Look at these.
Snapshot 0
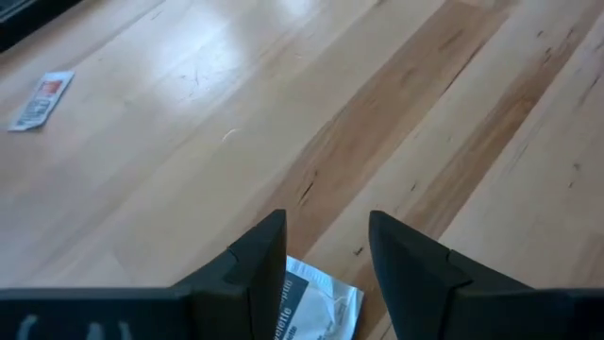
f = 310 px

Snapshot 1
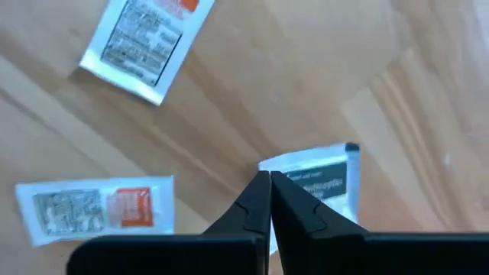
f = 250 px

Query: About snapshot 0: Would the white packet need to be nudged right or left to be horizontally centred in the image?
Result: Right
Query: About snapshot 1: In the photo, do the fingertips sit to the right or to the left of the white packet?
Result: Right
